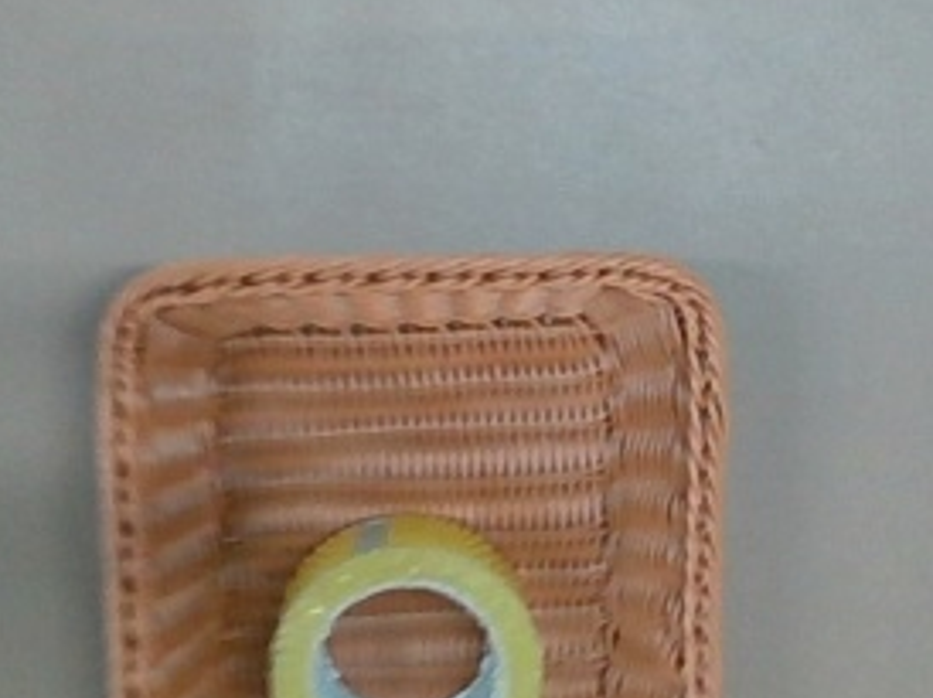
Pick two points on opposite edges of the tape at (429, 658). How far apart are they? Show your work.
Physical size ≈ 11.1 cm
Edges: (270, 658), (543, 658)
Size in pixels = 543 − 270 = 273 px
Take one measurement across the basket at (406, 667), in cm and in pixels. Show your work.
Physical size ≈ 24.2 cm
Edges: (114, 678), (716, 656)
Size in pixels = √((716 − 114)² + (678 − 656)²) = 602 px
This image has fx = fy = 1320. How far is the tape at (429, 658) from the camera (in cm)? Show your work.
Distance = focal length × physical size / size in pixels = 1320 × 11.1 / 273 = 53.7 cm
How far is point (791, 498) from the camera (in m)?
0.60
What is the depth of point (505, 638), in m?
0.54
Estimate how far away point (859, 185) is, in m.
0.59
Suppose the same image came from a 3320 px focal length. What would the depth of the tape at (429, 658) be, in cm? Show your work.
Distance = focal length × physical size / size in pixels = 3320 × 11.1 / 273 = 135.0 cm
